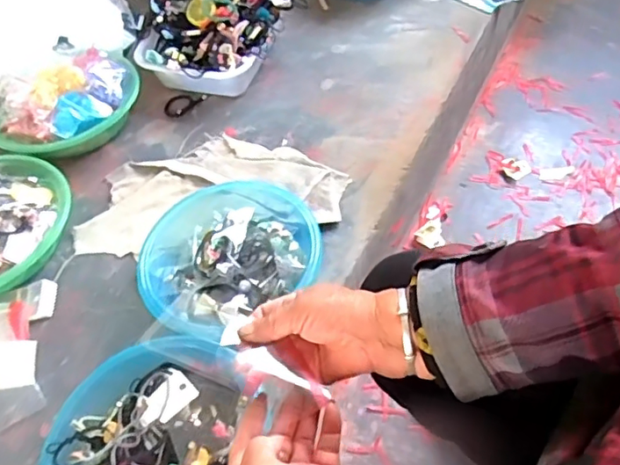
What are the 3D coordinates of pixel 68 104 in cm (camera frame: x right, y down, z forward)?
(-36.7, -20.1, 90.6)

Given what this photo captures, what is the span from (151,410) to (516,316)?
1.412 ft

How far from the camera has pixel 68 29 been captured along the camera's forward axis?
3.631ft

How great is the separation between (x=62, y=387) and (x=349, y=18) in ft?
2.746

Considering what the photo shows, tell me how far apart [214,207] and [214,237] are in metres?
0.072

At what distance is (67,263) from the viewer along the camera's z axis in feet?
2.742

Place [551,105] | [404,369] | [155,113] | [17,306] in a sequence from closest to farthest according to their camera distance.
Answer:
[404,369] → [17,306] → [155,113] → [551,105]

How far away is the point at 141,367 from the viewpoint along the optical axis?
66.6cm

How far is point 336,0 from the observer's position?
114.8 centimetres

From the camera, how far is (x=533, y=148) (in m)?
1.099

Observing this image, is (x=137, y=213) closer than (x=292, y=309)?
No

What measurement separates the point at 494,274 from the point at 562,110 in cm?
94.1

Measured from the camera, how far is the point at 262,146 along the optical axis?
93.1 centimetres

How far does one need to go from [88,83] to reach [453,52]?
64.3cm

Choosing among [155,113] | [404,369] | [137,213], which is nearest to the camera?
[404,369]

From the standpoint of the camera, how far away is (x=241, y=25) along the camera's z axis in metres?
0.941

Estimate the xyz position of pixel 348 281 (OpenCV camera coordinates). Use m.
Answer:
(0.057, 0.069, 0.785)

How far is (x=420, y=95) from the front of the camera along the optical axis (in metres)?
0.961

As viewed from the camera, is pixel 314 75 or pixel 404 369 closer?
pixel 404 369

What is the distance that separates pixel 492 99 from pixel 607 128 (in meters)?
0.260

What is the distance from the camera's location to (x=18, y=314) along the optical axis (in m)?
0.774

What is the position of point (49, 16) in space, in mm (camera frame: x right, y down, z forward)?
(-487, -415, 1110)

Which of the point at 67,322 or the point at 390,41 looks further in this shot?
the point at 390,41
